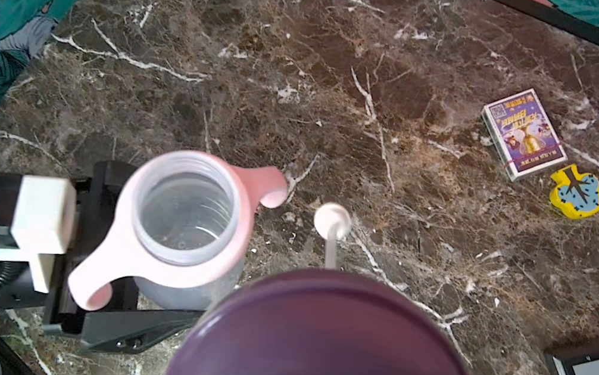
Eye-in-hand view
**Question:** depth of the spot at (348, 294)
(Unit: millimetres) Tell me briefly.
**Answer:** 75 mm.

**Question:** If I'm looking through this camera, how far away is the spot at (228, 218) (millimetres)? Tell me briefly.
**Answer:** I'd estimate 230 mm.

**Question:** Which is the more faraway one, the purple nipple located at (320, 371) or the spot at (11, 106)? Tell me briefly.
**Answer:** the spot at (11, 106)

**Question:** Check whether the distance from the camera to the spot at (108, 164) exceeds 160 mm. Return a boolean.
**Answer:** True

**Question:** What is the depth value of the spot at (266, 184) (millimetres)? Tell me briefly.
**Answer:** I'd estimate 245 mm.

